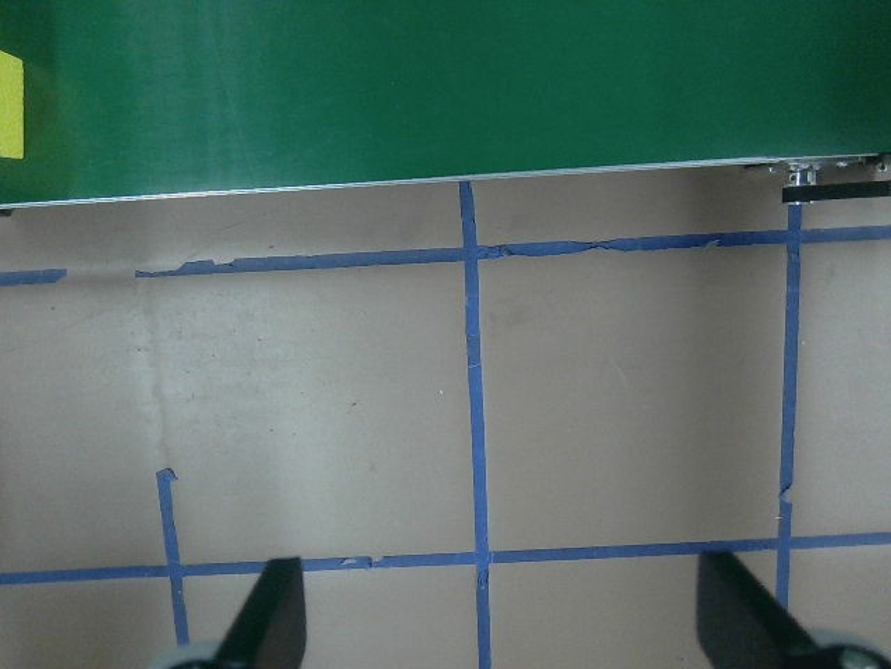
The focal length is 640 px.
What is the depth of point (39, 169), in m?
0.405
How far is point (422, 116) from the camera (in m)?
0.399
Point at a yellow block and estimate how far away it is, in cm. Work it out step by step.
Pixel: (10, 66)
Edges: (11, 56), (11, 156)
Apparent size = 156 - 56 = 100 px
Real size ~ 6.1 cm
Distance from the camera = focal length * real size / apparent size = 640 * 6.1 / 100 = 39.0 cm
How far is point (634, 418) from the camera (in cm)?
51.3
